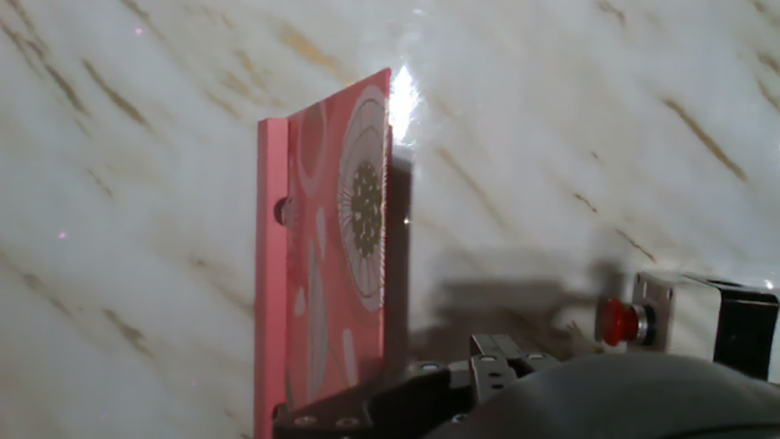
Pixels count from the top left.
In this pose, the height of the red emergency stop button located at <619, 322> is 5.0 cm.
